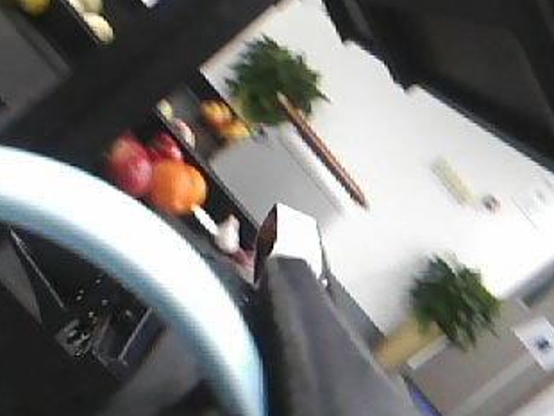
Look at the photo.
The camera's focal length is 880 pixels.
the point at column 290, row 409 depth - 94 millimetres
which nearer the point at column 233, row 363 vs the point at column 251, row 24 - the point at column 233, row 363
spatial distance the point at column 52, row 134 to the point at column 290, row 409 - 788 millimetres
